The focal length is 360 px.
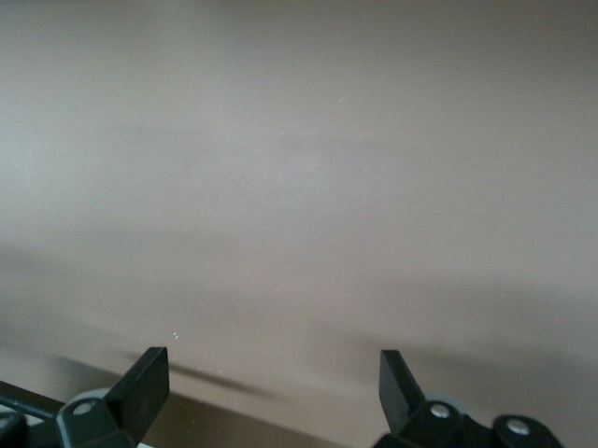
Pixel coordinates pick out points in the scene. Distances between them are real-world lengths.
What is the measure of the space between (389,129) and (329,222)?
99 millimetres

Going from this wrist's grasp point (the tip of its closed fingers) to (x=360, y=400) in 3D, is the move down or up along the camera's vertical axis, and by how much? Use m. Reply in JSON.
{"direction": "down", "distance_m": 0.099}

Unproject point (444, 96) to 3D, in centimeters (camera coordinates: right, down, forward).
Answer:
(12.2, -11.0, 30.6)

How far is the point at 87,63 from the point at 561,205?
1.639 ft

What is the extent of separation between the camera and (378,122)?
1.054 feet

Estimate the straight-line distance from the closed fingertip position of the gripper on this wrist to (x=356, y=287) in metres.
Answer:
0.174

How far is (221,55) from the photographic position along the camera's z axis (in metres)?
0.364

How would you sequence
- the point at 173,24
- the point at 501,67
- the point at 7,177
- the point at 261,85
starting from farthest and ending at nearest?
the point at 7,177 > the point at 173,24 > the point at 261,85 > the point at 501,67

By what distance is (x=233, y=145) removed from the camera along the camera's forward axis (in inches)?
14.18

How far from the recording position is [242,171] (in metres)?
0.358

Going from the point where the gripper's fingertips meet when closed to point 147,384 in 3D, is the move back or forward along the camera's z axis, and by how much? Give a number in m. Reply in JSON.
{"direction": "back", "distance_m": 0.035}

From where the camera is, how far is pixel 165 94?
38.2 centimetres

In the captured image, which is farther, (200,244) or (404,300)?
(200,244)

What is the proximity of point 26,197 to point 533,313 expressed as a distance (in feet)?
1.813

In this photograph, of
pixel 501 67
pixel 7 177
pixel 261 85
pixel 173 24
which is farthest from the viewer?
pixel 7 177

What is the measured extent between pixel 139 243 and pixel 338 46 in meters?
0.286

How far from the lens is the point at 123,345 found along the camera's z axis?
39.6cm

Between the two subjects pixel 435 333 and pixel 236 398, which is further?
pixel 236 398

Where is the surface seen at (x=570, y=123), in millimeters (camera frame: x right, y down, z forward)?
(211, -80, 281)

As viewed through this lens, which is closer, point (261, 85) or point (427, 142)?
point (427, 142)

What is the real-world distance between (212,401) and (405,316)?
0.213m

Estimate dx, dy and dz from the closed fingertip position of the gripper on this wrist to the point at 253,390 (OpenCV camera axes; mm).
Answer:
(-36, 103, 190)

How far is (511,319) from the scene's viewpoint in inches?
11.50

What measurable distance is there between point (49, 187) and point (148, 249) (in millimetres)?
157

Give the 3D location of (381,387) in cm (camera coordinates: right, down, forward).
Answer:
(3.2, 6.6, 14.5)

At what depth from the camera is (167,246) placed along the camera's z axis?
1.250 ft

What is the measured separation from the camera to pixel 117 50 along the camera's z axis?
40.0 centimetres
